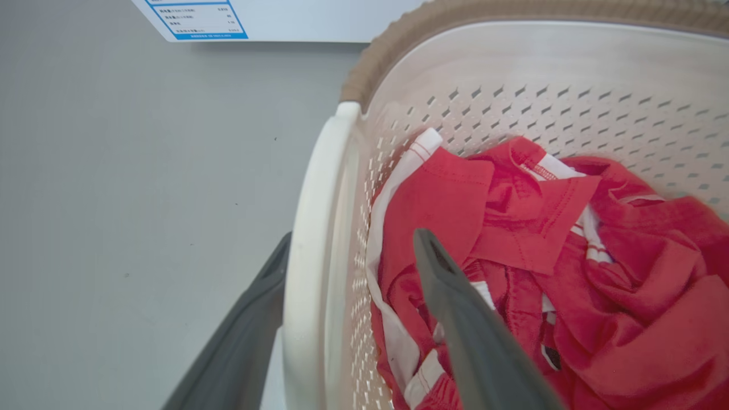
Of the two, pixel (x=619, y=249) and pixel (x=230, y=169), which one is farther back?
Pixel (x=230, y=169) is further.
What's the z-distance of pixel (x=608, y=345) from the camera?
Somewhere near 155 millimeters.
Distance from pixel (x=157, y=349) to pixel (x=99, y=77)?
Roughly 305 millimeters in a straight line.
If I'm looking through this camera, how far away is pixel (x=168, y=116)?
The camera is 283 millimeters from pixel (x=168, y=116).
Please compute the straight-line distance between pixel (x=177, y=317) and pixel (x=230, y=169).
It comes to 145 millimeters.
